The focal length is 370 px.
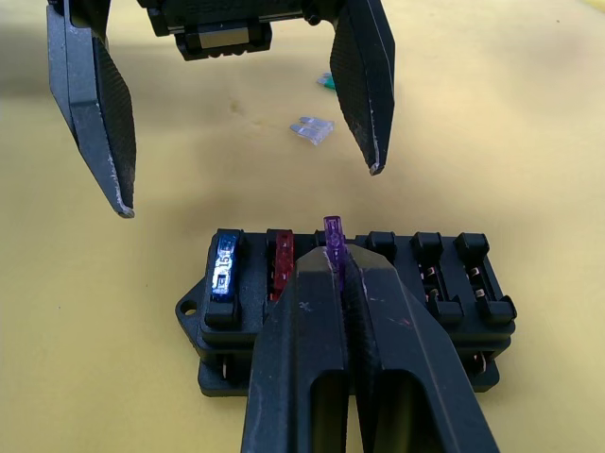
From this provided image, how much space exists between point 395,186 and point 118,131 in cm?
11.3

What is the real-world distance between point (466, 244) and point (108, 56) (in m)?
0.13

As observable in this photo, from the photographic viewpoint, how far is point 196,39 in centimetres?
13.1

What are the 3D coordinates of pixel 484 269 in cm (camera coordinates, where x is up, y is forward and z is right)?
(-1.5, 12.1, 6.1)

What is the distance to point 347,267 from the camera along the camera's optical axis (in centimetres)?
9.3

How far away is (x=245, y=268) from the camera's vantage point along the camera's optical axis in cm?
11.6

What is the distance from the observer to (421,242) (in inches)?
4.80

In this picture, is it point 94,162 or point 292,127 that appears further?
point 292,127

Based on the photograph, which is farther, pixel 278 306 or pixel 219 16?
pixel 219 16

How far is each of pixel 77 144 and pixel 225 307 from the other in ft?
0.20

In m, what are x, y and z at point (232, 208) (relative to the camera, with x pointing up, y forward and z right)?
(0.007, 0.151, -0.028)

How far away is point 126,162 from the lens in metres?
0.11

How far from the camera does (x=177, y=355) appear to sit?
0.382 feet

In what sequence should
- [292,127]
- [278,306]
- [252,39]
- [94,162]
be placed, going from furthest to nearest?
[292,127] > [252,39] > [94,162] > [278,306]

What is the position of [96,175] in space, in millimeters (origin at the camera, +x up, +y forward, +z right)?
(14, 101, -56)

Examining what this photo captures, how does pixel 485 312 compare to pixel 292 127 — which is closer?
pixel 485 312

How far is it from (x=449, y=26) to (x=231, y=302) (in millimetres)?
284

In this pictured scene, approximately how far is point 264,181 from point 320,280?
95 mm

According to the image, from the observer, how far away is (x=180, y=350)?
4.62 inches

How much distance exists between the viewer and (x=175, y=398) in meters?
0.11

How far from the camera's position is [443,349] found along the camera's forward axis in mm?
63

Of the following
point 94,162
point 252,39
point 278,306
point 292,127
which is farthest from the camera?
point 292,127

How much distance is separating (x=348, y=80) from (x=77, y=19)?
87 millimetres
